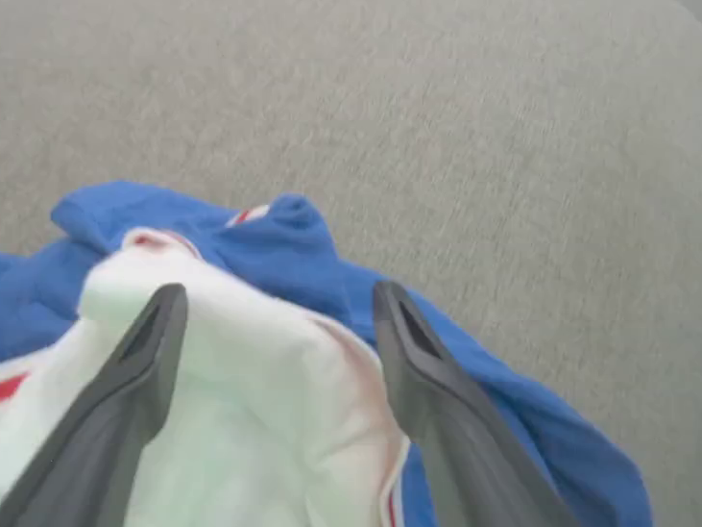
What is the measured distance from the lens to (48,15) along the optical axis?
9.69 inches

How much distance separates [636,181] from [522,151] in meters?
0.06

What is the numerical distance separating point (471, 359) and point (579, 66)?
0.23 m

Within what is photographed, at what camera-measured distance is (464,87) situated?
0.892 ft

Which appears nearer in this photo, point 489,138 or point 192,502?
point 192,502

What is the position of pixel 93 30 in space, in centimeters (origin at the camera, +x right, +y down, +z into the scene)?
(-14.6, -13.5, 24.3)

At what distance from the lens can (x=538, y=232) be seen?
236 mm

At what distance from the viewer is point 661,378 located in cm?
22.0

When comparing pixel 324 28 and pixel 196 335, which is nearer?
pixel 196 335

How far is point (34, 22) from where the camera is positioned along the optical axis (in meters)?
0.24

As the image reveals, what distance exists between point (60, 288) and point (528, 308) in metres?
0.18

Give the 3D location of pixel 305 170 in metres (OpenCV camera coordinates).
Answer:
(-0.021, -0.044, 0.218)

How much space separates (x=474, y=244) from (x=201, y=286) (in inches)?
5.79

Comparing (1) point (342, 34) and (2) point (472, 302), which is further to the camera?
(1) point (342, 34)

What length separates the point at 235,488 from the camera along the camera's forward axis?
11.3cm

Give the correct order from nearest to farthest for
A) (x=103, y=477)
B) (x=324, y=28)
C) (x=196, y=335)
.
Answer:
1. (x=103, y=477)
2. (x=196, y=335)
3. (x=324, y=28)

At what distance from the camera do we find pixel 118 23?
0.25 meters

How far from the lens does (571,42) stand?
1.039ft

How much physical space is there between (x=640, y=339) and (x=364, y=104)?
0.546 ft

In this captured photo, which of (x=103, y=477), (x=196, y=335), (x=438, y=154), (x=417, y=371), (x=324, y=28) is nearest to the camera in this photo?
(x=103, y=477)

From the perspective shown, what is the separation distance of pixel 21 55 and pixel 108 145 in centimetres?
9.1

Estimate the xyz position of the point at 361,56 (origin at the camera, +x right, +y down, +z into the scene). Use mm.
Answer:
(5, -116, 267)

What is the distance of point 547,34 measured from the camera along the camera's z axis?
0.32 meters
